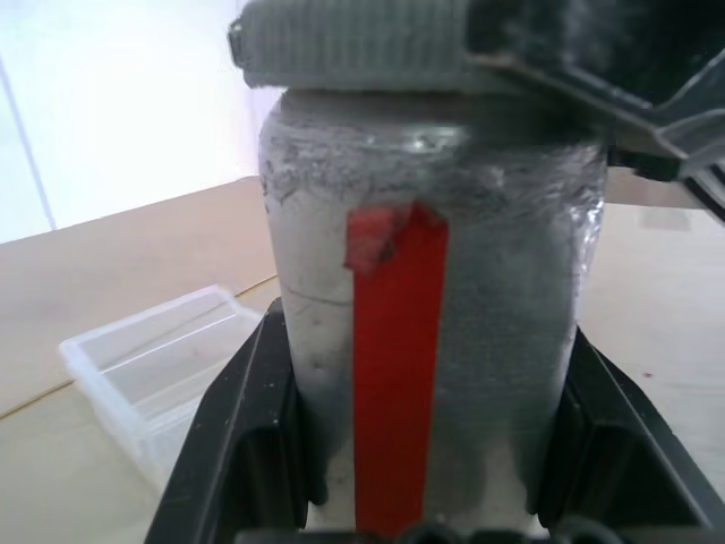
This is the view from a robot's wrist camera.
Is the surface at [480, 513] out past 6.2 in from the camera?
No.
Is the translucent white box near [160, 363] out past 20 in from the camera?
No.
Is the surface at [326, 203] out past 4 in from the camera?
No.
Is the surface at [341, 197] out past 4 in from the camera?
No.
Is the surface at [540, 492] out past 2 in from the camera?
Yes.
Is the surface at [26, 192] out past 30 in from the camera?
No.
